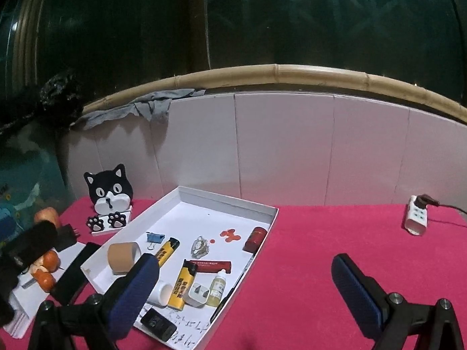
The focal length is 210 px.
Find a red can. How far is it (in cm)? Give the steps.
Pixel: (253, 243)
Edge pixels: (248, 252), (262, 227)
Span in pixels = √((262 − 248)² + (252 − 227)²) = 29 px
Real span ≈ 4.9 cm
Depth = focal length × real span / span in pixels = 210 × 4.9 / 29 = 35.5 cm
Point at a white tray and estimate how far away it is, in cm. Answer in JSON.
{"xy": [184, 214], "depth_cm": 45.1}
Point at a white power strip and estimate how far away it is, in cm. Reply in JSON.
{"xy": [415, 224], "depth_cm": 32.7}
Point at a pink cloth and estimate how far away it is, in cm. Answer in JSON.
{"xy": [289, 341], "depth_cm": 20.6}
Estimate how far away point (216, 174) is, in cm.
45.5
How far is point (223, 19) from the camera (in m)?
0.436
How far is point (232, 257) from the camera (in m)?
0.341
